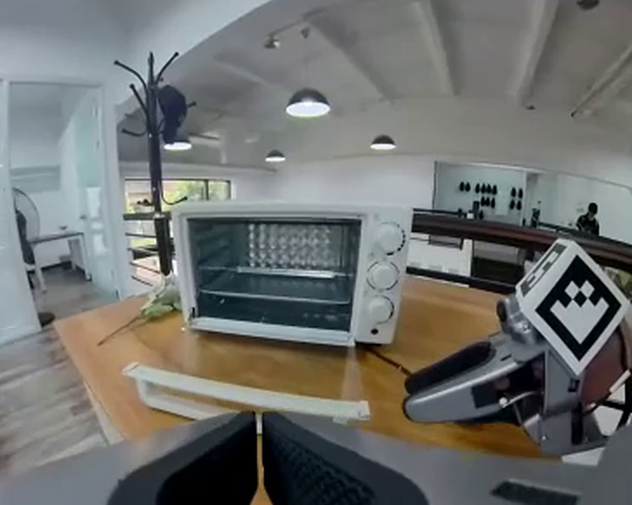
Query: Are the camera and the spot at 238,61 separated by more than 2 m? Yes or no?
Result: Yes.
Query: Depth estimate for the spot at 278,321, please. In m, please.
Result: Roughly 0.51 m.
Query: how far apart the spot at 204,295 and the coat stand @ 157,125
In m, please.
Result: Roughly 0.90 m.
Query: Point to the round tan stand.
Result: This photo doesn't show any round tan stand.
